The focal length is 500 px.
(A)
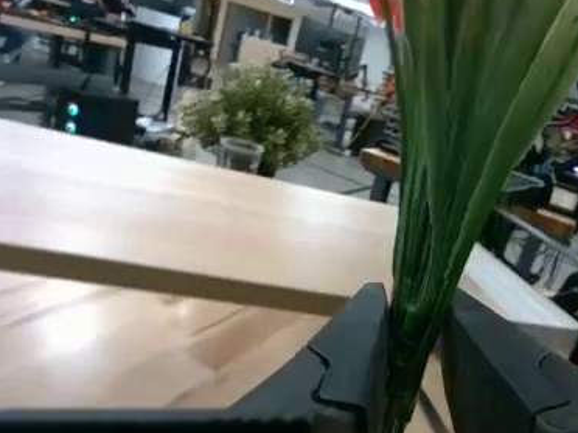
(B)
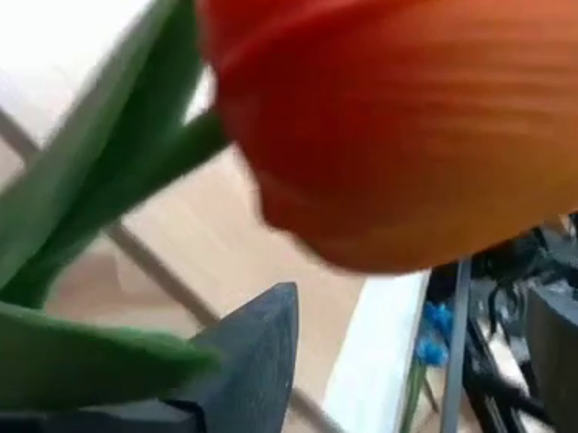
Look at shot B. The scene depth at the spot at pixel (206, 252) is 22.3 centimeters.
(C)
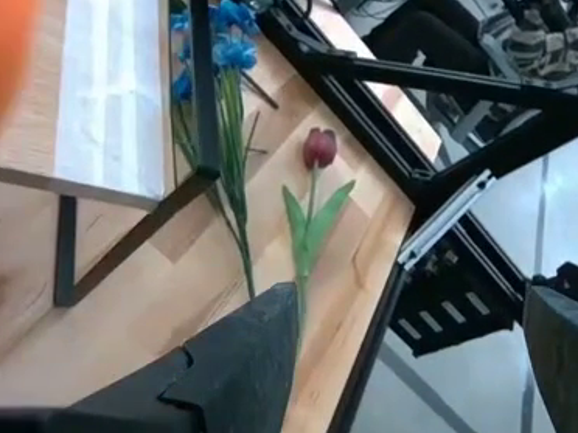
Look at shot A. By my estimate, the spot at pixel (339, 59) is 541.5 centimeters from the camera.
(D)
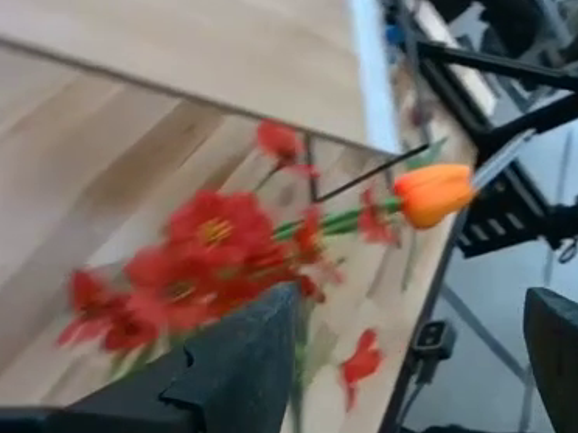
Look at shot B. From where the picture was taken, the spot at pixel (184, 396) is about 6.4 centimeters away.
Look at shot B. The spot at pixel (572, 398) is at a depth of 8.0 centimeters.
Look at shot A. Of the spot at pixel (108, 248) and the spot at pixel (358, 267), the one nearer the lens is the spot at pixel (108, 248).
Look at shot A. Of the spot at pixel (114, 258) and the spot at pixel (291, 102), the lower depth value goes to the spot at pixel (114, 258).
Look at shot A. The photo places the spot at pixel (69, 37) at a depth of 356.0 centimeters.
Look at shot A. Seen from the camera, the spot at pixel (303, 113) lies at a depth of 70.7 centimeters.
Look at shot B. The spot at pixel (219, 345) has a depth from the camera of 7.7 centimeters.
